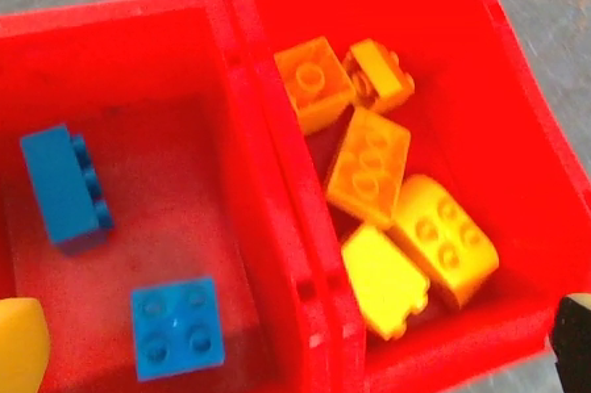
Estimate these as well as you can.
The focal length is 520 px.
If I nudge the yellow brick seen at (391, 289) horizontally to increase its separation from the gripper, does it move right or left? right
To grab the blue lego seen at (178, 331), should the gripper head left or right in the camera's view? left
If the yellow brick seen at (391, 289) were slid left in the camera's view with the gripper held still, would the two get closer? yes
